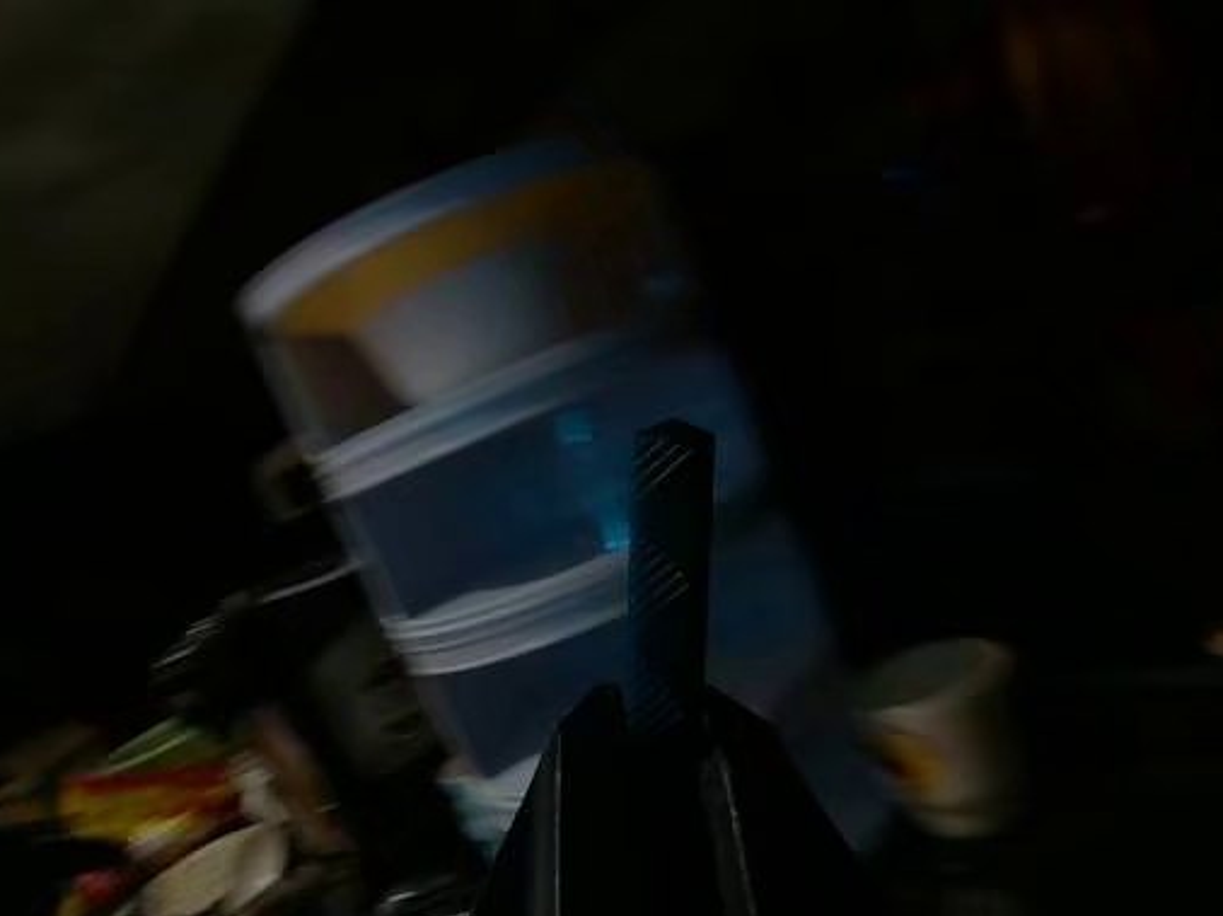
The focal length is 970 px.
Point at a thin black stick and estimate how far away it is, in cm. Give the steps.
Position in the image: (665, 569)
Edge pixels: (661, 734), (676, 420)
Size in pixels = √((676 - 661)² + (734 - 420)²) = 314 px
Actual size ≈ 3.1 cm
Depth = focal length · actual size / size in pixels = 970 · 3.1 / 314 = 9.6 cm
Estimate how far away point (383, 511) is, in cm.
49.5
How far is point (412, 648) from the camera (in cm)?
51.1
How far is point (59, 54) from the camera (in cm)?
55.9
